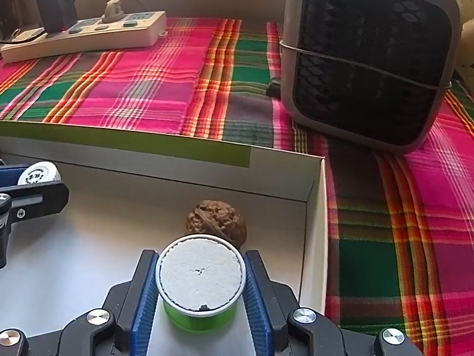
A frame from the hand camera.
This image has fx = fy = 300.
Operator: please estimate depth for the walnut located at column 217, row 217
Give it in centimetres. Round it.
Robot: Estimated at 13 centimetres.
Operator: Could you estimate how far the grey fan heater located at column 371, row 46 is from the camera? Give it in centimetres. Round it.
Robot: 14 centimetres, roughly.
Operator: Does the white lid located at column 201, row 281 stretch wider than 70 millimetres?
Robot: Nope
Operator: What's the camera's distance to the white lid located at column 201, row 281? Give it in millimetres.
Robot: Approximately 105 millimetres.
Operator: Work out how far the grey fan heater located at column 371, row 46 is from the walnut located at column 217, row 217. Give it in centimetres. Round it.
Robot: I'd say 13 centimetres.
